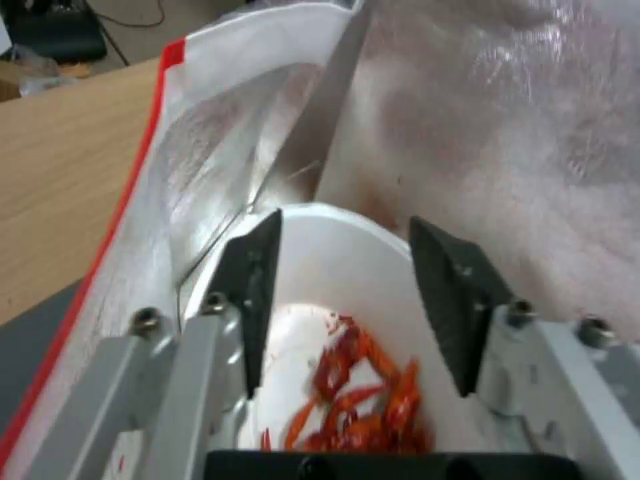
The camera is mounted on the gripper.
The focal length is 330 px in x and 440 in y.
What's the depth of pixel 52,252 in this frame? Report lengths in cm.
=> It's 35.2 centimeters away.
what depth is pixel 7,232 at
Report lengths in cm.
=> I'd say 35.0 centimeters.
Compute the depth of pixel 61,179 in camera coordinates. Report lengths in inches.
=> Estimated at 15.6 inches.
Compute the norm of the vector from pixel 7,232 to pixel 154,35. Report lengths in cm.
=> Around 182.5 centimeters, point to point.
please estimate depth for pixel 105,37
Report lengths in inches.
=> Close to 65.1 inches.
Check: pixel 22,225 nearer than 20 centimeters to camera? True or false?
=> false
